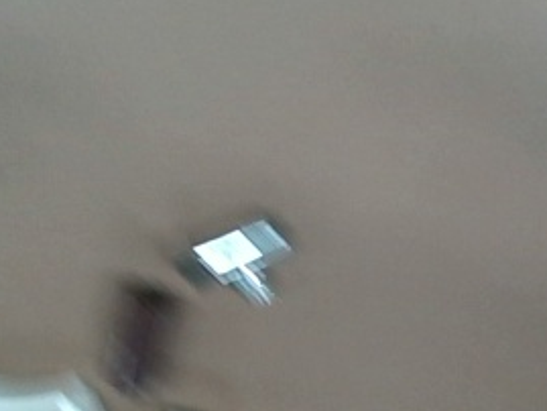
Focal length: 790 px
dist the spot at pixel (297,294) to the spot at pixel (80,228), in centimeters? ~12.8 cm.
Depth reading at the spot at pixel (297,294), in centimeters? ~46.2 cm.
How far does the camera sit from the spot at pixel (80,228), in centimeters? ~45.5 cm.
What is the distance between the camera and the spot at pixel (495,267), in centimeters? ~44.9 cm.
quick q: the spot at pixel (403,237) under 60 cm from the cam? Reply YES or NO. YES.
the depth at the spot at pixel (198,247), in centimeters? ~44.5 cm.
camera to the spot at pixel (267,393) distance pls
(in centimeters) ~48.7 cm.
